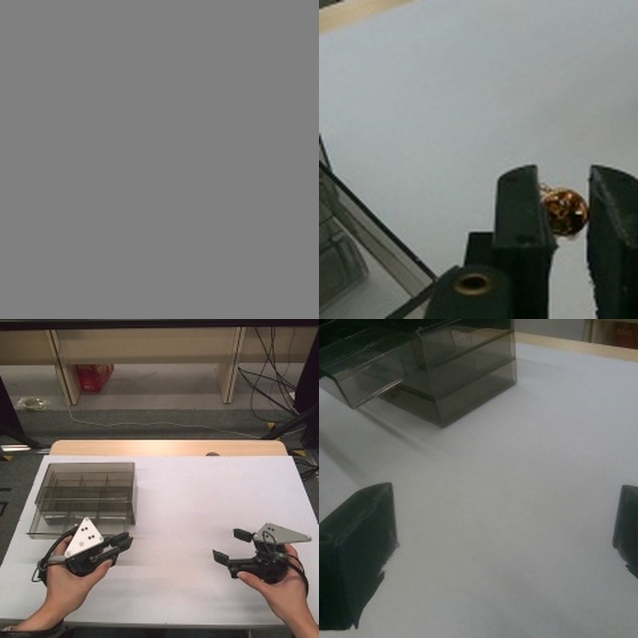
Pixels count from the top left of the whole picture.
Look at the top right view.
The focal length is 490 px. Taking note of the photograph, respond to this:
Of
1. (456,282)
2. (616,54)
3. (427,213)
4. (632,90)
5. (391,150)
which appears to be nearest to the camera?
(456,282)

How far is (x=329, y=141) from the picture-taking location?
1.118ft

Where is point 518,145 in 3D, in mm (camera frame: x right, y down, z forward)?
(28, -9, 326)

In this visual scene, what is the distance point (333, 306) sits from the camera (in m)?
0.231

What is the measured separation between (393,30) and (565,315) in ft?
1.077

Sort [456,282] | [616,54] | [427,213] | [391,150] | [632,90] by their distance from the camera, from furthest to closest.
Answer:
[616,54]
[632,90]
[391,150]
[427,213]
[456,282]

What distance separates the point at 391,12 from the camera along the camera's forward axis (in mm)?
491

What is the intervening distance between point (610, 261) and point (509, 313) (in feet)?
0.076

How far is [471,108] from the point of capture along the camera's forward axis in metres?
0.363

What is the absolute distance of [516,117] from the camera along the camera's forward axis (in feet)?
1.150

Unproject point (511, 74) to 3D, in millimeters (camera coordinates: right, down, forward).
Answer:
(28, -68, 394)

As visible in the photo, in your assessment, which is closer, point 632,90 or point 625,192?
point 625,192

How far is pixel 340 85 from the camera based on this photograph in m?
0.394

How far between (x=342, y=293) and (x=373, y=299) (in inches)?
0.68

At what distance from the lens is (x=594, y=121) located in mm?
343

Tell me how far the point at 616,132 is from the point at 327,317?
0.708 ft

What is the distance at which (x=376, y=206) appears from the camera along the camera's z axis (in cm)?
29.2

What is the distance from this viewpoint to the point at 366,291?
0.247 meters

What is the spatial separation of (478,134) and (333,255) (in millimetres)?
147

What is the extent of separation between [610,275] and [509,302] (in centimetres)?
2.1

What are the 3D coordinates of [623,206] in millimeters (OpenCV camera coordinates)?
(25, 8, 81)

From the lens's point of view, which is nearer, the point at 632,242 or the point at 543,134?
the point at 632,242
